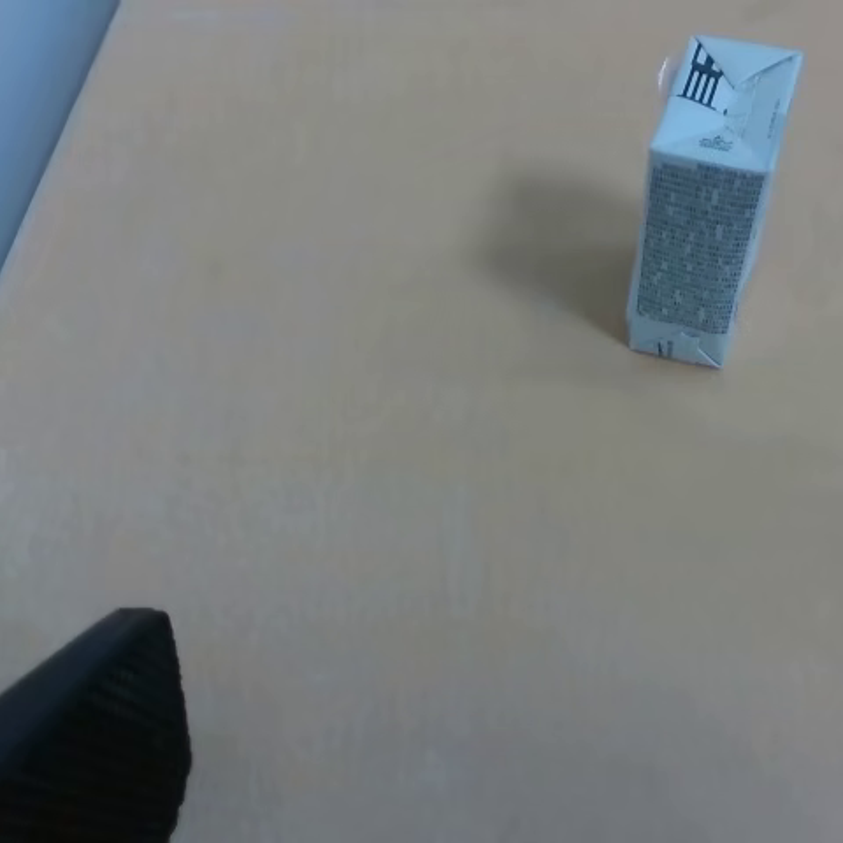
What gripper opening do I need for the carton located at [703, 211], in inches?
1.6 inches.
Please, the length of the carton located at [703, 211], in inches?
4.8 inches.
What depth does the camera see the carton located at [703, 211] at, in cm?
36.9 centimetres.
